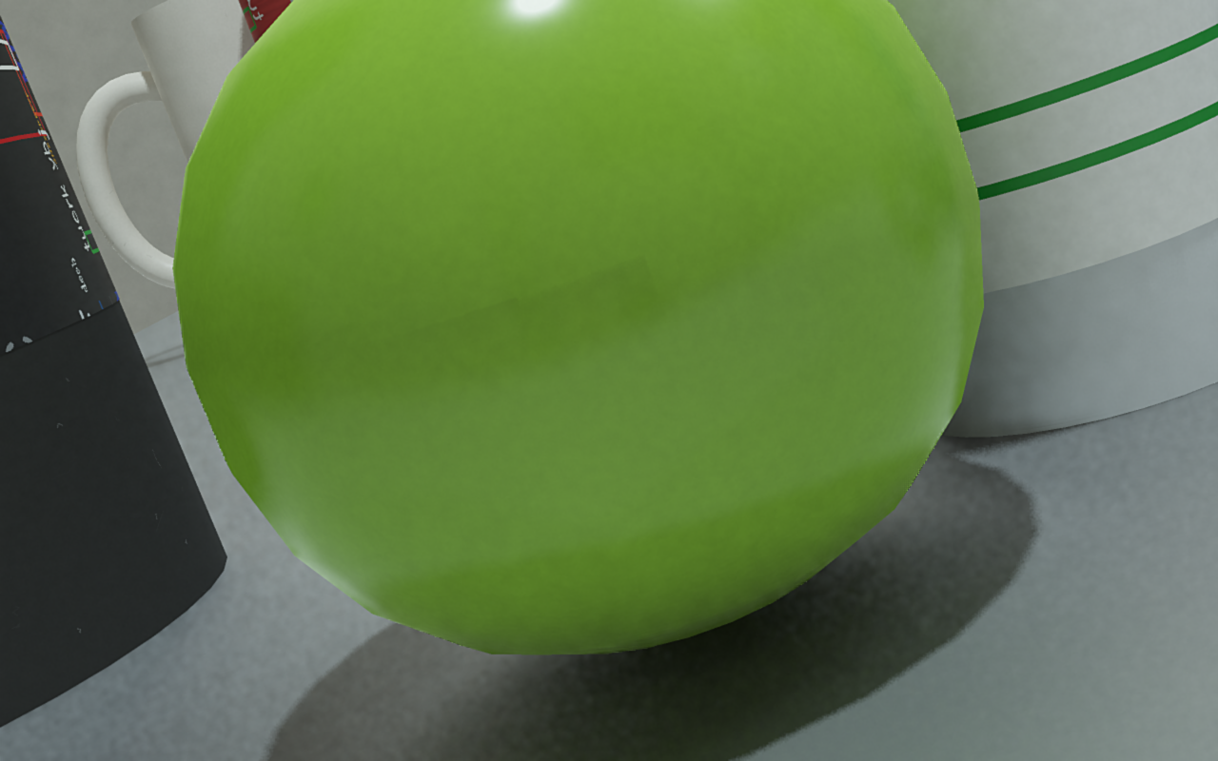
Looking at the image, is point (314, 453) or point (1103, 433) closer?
point (314, 453)

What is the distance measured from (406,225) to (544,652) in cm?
3.9

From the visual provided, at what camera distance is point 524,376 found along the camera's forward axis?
0.110 m

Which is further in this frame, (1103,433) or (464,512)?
(1103,433)

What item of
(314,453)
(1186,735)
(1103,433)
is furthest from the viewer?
(1103,433)

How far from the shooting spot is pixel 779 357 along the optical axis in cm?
11.3

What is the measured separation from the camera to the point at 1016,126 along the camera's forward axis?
5.98 inches

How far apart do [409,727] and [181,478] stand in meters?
0.091

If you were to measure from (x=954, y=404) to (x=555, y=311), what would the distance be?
41 millimetres

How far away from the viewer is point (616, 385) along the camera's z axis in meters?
0.110

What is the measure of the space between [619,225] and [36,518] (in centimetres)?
11.4

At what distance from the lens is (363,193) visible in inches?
4.40

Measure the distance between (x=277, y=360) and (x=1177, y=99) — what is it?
0.089 metres

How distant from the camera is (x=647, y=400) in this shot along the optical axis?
0.111 meters

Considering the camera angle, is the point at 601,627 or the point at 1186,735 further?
the point at 601,627

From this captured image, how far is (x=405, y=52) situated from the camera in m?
0.114

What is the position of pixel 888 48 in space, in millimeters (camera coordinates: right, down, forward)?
(21, -25, 124)

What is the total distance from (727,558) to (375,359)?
3.0 cm

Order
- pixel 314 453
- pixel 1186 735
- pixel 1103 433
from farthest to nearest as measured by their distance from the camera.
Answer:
pixel 1103 433
pixel 314 453
pixel 1186 735

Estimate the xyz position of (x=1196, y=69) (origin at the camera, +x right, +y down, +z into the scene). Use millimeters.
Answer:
(56, -29, 153)

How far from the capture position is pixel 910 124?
0.121 meters

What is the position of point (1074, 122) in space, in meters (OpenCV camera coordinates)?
(0.043, -0.024, 0.151)

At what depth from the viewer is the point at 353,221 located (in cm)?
11.2
